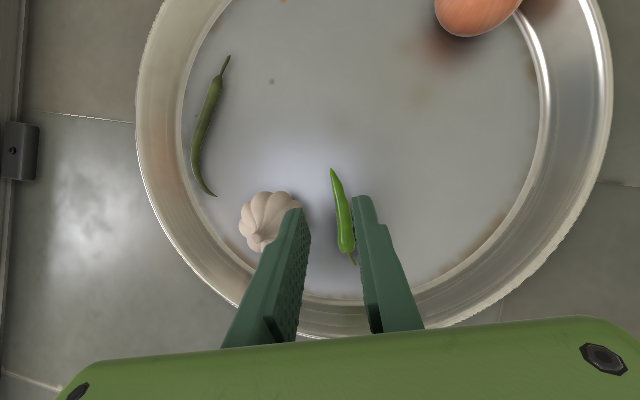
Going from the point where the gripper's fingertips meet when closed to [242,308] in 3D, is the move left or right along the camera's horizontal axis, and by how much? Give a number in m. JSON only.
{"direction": "left", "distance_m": 0.032}

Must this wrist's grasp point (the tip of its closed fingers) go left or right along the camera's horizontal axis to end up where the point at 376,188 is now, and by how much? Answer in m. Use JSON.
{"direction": "right", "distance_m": 0.041}

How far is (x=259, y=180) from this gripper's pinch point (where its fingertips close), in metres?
0.09

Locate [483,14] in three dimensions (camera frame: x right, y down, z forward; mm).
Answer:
(105, -119, 146)

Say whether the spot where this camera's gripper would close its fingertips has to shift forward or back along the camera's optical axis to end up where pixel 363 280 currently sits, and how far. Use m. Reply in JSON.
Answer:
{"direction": "back", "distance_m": 0.074}

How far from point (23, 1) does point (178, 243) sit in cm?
31.6

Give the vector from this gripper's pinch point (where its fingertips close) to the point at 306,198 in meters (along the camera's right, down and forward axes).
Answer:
(-0.019, -0.006, 0.055)

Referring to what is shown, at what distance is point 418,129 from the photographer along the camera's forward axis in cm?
18.5

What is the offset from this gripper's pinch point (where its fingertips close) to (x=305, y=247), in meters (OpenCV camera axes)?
(-0.014, 0.020, -0.027)

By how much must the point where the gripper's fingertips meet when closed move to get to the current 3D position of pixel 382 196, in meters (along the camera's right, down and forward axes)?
(0.046, -0.007, 0.045)

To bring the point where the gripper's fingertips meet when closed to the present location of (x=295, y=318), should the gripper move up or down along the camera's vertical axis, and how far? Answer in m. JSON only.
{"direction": "down", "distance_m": 0.041}

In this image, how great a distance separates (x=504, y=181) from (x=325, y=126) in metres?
0.15

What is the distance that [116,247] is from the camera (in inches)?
9.36

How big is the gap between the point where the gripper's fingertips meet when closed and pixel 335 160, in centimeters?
6.4

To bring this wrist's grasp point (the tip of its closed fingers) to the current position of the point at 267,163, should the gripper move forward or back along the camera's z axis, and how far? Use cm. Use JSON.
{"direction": "forward", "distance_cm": 6.0}

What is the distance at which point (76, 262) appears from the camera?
24.6 cm

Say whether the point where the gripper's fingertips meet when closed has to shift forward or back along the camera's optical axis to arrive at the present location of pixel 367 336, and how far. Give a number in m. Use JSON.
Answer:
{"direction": "back", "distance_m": 0.102}

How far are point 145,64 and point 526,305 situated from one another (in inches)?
14.45

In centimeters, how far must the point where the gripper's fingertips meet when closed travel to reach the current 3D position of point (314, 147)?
7.4

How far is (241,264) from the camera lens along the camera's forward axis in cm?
21.2
